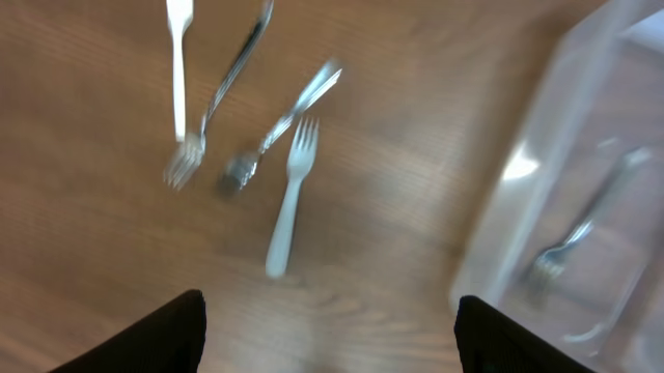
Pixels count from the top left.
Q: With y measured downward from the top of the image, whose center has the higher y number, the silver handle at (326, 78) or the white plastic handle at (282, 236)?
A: the white plastic handle
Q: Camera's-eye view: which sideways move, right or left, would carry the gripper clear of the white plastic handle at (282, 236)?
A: right
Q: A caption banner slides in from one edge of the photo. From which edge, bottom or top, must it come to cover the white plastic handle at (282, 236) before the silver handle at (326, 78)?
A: bottom
